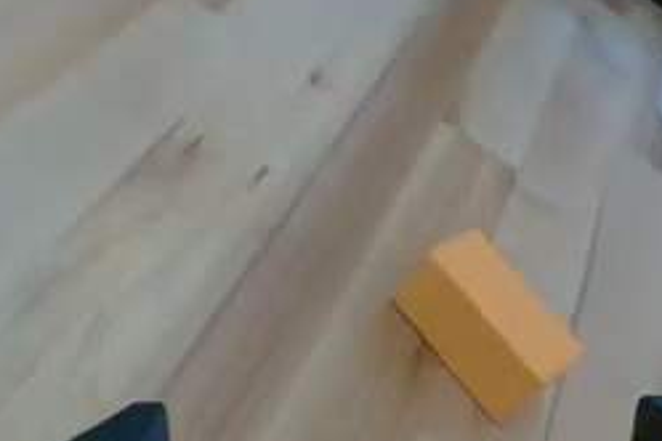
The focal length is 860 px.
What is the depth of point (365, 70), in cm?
40.5
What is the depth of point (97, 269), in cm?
27.1
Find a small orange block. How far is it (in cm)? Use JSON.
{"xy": [503, 344], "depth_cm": 28.9}
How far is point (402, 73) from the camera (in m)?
0.417
